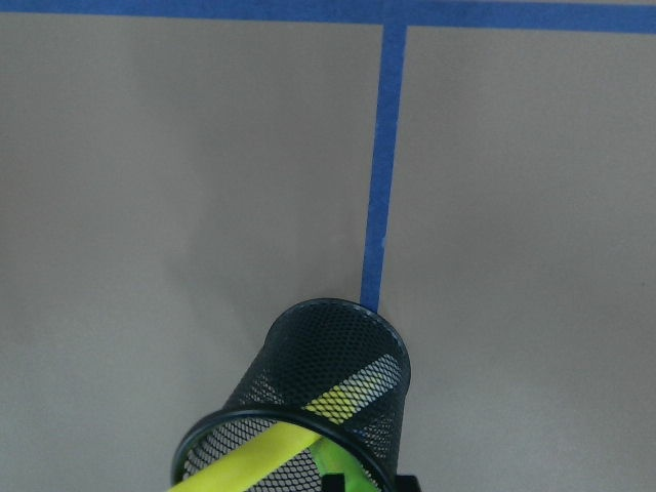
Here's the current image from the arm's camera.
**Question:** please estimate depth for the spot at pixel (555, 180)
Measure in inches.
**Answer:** Depth: 8.2 inches.

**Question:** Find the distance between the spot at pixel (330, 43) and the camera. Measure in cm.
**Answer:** I'd estimate 20.9 centimetres.

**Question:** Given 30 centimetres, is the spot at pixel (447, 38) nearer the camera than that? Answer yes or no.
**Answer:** Yes

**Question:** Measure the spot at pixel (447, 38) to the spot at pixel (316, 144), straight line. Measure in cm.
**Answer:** About 7.3 centimetres, straight-line.

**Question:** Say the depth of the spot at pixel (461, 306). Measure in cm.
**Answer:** 23.6 centimetres or so.

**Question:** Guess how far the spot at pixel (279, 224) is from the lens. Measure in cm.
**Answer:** 24.3 centimetres.

